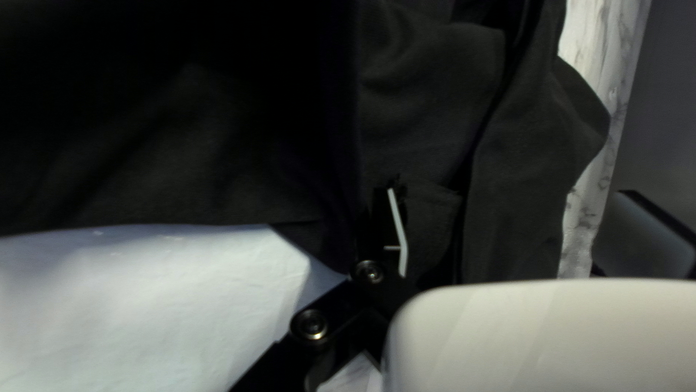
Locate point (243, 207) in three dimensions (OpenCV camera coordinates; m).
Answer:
(-0.031, 0.003, 0.127)

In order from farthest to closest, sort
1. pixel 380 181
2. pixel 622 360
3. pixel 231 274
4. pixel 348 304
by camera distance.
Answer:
pixel 380 181, pixel 231 274, pixel 348 304, pixel 622 360

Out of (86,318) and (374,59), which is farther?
(374,59)

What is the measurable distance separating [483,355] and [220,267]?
99mm

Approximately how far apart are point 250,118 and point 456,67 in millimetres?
98

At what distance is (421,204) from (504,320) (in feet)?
0.336

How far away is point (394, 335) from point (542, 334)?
27mm

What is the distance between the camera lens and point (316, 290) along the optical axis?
17.3 centimetres

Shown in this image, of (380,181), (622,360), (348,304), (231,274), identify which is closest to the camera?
(622,360)

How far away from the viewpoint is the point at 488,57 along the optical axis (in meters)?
0.179

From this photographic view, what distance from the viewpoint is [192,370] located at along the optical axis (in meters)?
0.137

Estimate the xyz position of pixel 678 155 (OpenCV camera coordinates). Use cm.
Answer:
(46.6, -5.8, 52.1)

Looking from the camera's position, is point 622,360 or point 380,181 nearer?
point 622,360

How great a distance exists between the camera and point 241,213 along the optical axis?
0.126m

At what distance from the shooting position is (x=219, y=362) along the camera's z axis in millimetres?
144

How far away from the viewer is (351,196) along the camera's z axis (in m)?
0.144

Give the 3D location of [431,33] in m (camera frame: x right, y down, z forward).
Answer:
(0.039, -0.068, 0.158)

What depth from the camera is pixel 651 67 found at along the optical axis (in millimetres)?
557

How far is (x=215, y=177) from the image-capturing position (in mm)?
114

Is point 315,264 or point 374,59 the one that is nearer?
point 374,59

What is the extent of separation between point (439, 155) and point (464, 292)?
0.110m

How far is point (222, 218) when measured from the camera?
0.390 ft

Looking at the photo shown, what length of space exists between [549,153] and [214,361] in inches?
7.54
